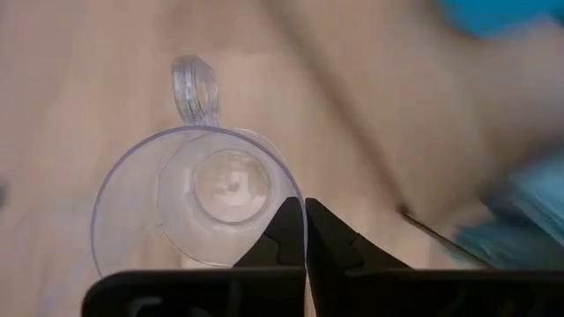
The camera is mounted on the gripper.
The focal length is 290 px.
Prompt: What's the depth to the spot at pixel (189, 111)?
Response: 274 millimetres

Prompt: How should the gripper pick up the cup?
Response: Grip it gently by its rim or handle so that it doesn't tip over or crack.

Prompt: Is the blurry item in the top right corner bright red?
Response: No, the item in the top right corner is blue.

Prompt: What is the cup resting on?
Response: A light wood-coloured surface

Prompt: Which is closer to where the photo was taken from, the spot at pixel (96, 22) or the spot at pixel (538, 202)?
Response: the spot at pixel (538, 202)

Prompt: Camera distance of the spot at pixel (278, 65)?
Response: 278 millimetres

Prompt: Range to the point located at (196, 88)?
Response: 273 millimetres

